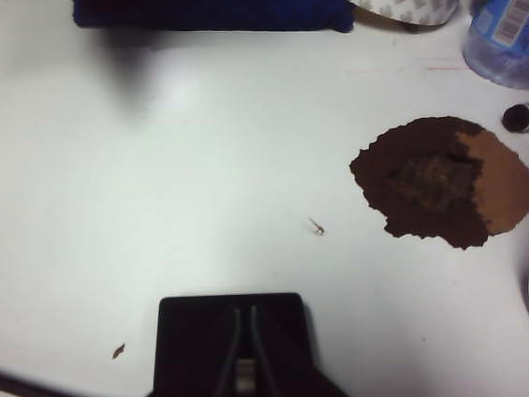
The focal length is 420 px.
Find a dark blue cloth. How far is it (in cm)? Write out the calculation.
Location: (179, 6)
Endpoints: (74, 4), (351, 7)
Size in the image = sqrt((351 - 74)^2 + (7 - 4)^2) = 277 px
Actual size: about 19.5 cm
Distance = focal length * actual size / size in the image = 420 * 19.5 / 277 = 29.6 cm
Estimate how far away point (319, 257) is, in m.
0.18
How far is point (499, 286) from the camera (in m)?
0.18
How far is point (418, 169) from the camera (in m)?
0.22
